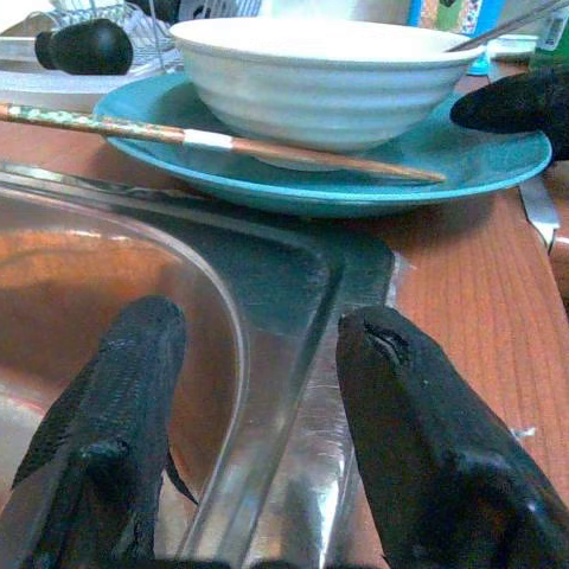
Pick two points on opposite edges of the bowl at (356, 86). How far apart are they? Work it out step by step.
Actual span ≈ 12.5 cm
Edges: (192, 81), (453, 89)
Span in the image = √((453 - 192)² + (89 - 81)²) = 261 px
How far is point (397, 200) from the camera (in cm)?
17.2
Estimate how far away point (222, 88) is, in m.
0.223
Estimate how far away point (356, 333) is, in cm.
8.9
